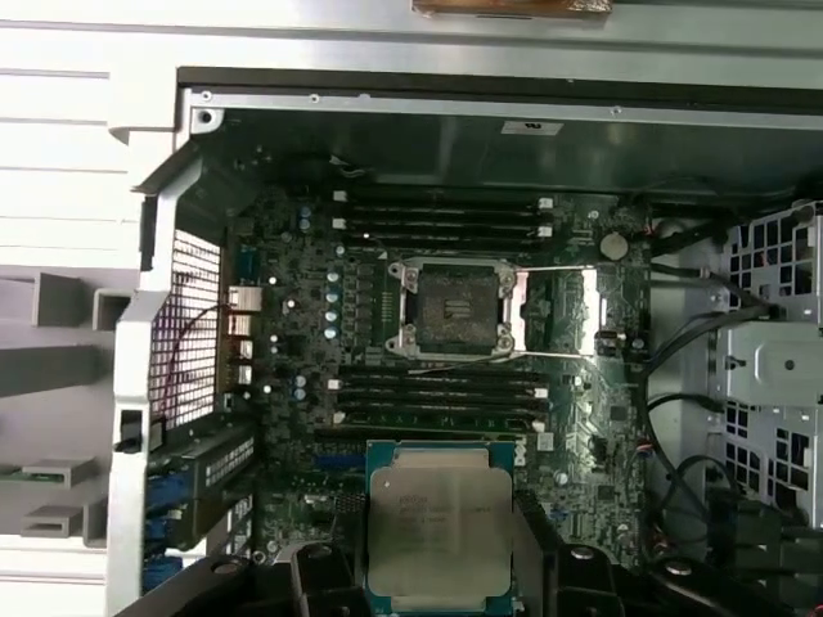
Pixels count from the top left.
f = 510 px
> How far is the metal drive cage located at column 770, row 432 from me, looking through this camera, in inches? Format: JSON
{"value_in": 13.1}
